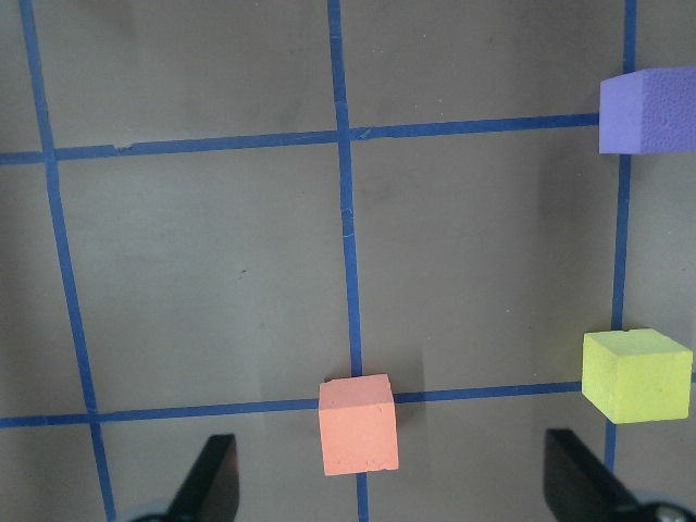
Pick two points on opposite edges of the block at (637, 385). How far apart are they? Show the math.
Actual size ≈ 8.0 cm
Endpoints: (637, 330), (637, 421)
Apparent size = 421 − 330 = 91 px
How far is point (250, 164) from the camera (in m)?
0.422
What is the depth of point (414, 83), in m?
0.412
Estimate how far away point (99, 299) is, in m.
0.443
